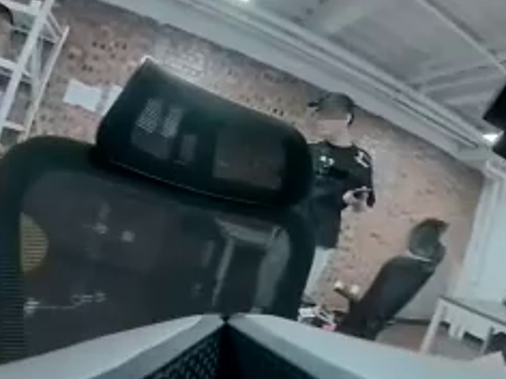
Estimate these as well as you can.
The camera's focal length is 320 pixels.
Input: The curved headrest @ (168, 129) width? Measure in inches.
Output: 6 in
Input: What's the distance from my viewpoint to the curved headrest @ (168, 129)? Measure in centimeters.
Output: 41 cm
